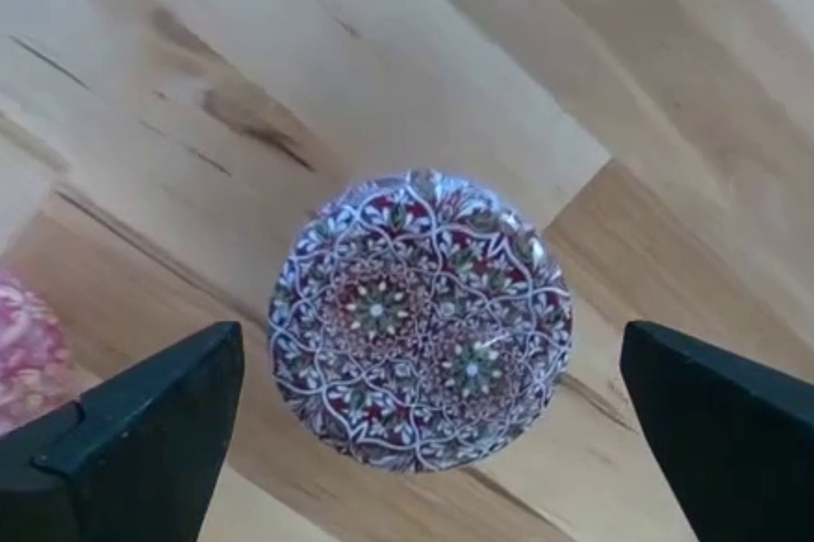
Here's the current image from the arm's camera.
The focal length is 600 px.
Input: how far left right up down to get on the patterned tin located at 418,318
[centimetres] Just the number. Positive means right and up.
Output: (-0.5, 0.1)
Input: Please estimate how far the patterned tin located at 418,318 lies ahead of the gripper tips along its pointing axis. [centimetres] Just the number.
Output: 0.8
